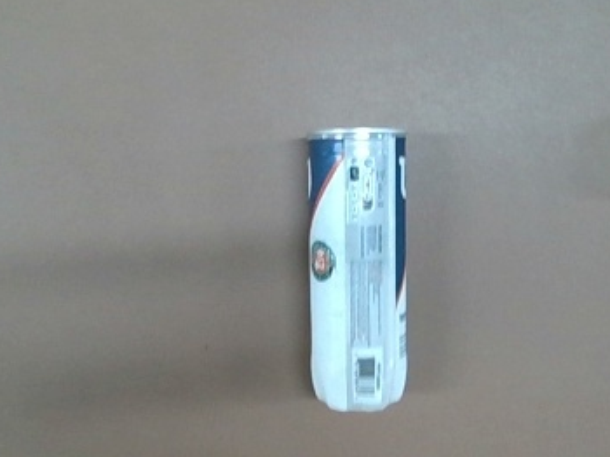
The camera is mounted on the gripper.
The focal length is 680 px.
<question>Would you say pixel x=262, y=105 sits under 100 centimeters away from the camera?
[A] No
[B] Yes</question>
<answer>B</answer>
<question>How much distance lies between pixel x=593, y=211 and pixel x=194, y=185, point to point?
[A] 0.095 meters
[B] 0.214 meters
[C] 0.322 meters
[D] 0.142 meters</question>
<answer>C</answer>
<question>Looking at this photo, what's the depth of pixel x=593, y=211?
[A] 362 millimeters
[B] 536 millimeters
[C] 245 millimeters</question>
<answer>B</answer>
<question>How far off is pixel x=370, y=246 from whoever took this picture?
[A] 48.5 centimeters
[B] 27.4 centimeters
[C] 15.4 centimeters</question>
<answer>A</answer>
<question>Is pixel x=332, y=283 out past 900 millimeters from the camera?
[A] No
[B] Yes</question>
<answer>A</answer>
